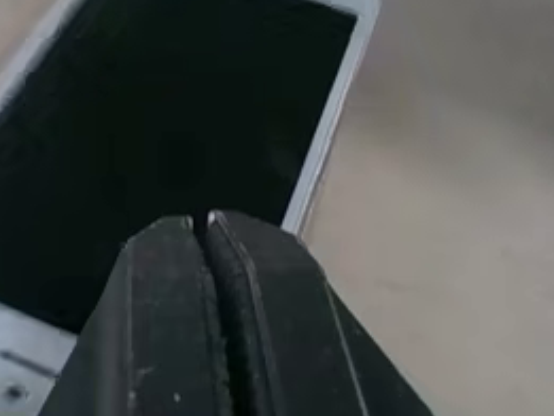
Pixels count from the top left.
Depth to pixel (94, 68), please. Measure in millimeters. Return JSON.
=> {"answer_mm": 138}
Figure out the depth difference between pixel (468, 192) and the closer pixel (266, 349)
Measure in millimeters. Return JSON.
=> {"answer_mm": 85}
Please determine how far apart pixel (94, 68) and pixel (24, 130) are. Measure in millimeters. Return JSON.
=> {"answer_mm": 19}
